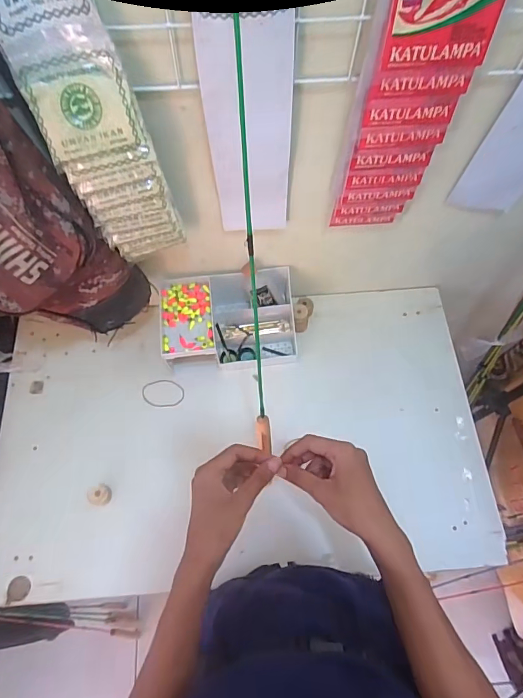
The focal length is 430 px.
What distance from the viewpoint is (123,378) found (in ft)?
2.532

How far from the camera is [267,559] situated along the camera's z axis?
0.650 m

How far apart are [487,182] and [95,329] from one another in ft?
2.023

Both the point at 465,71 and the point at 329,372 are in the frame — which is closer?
the point at 465,71

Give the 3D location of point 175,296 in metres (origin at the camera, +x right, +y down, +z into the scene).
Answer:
(-0.149, -0.090, 0.745)

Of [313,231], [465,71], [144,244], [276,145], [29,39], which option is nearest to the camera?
[29,39]

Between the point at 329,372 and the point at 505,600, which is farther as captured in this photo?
the point at 505,600

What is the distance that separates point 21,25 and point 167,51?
12.4cm

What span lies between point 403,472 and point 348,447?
33.1 centimetres

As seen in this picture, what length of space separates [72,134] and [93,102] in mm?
37

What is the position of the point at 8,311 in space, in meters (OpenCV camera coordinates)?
(-0.297, -0.044, 0.501)

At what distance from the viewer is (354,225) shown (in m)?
0.668

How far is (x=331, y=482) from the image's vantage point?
44.1cm

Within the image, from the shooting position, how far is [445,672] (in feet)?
1.154

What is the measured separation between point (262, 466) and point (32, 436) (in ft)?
1.569

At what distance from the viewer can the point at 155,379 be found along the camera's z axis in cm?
76.9

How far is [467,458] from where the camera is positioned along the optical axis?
27.60 inches

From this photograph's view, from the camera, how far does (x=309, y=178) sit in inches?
23.24

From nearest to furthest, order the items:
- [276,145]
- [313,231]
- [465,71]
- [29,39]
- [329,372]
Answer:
[29,39] < [465,71] < [276,145] < [313,231] < [329,372]

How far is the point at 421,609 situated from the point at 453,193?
1.757 ft

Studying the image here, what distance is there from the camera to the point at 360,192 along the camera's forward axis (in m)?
0.578

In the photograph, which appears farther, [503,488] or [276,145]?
[503,488]

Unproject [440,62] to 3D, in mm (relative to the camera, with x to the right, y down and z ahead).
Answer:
(170, -272, 411)
